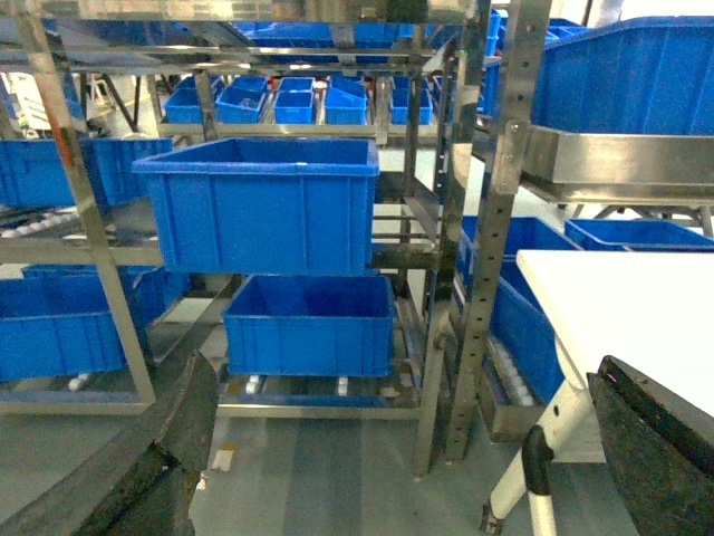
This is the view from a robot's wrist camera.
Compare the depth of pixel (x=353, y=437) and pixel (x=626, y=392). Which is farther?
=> pixel (x=353, y=437)
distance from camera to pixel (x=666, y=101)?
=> around 62.3 cm
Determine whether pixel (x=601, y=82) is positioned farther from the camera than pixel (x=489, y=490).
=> no
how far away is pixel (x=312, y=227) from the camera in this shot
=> around 67.4 cm
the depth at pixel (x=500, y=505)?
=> around 98.7 cm
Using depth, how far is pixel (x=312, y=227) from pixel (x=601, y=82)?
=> around 48.3 cm
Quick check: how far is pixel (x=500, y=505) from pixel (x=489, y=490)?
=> around 18.9 cm
